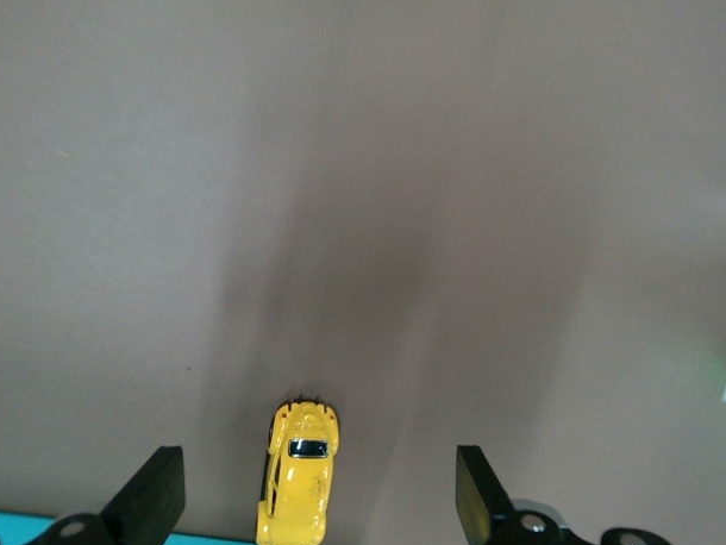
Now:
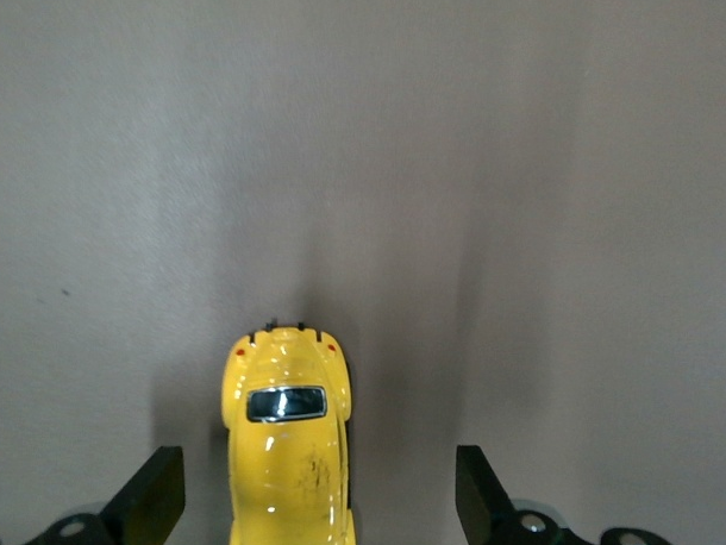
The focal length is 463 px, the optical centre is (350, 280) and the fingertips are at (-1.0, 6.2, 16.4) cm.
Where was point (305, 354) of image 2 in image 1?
[318, 421]
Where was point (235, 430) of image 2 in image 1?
[277, 458]
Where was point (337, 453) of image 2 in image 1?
[329, 477]
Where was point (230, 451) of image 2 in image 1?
[270, 467]
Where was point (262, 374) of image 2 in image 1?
[296, 430]
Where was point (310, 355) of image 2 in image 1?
[321, 422]
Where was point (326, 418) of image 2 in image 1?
[327, 459]
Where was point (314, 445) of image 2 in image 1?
[320, 472]
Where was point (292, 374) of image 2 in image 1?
[311, 432]
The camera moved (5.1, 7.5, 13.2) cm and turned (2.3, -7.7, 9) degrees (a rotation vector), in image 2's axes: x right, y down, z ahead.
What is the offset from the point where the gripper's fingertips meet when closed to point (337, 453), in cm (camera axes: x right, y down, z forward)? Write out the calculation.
Same point in image 1: (329, 477)
Lens distortion: small
Corrected for the turn = (329, 477) rotated by (-2.3, 7.7, -9) degrees = (425, 497)
Parallax in x = 425 - 337 = 88 px
Pixels from centre = 425 - 350 = 75 px
Depth = (focal length · move right - pixels from centre · move ahead) / parallax = (463 · 5.1 - 75 · 13.2) / 88 = (2361.3 - 990) / 88 = 1371.3 / 88 = 15.6 cm
Right of the camera = (x - centre x) · depth / focal length = (337 - 350) · 15.6 / 463 = -0.4 cm
Down from the camera = (y - centre y) · depth / focal length = (453 - 280) · 15.6 / 463 = 5.8 cm
From the fingertips = (right, down, depth) - fingertips = (-0.4, 5.8, 15.6) - (-1.0, 6.2, 16.4) = (0.6, -0.4, -0.8) cm
If I closed now, would that point be between the fingertips? yes
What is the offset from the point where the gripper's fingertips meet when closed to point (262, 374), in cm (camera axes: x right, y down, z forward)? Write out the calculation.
Same point in image 1: (296, 430)
Lens distortion: small
Corrected for the turn = (296, 430) rotated by (-2.3, 7.7, -9) degrees = (384, 452)
Parallax in x = 384 - 262 = 122 px
Pixels from centre = 384 - 350 = 34 px
Depth = (focal length · move right - pixels from centre · move ahead) / parallax = (463 · 5.1 - 34 · 13.2) / 122 = (2361.3 - 448.8) / 122 = 1912.5 / 122 = 15.7 cm
Right of the camera = (x - centre x) · depth / focal length = (262 - 350) · 15.7 / 463 = -3.0 cm
Down from the camera = (y - centre y) · depth / focal length = (374 - 280) · 15.7 / 463 = 3.2 cm
From the fingertips = (right, down, depth) - fingertips = (-3.0, 3.2, 15.7) - (-1.0, 6.2, 16.4) = (-2.0, -3.0, -0.7) cm
If I closed now, would that point be between the fingertips? no
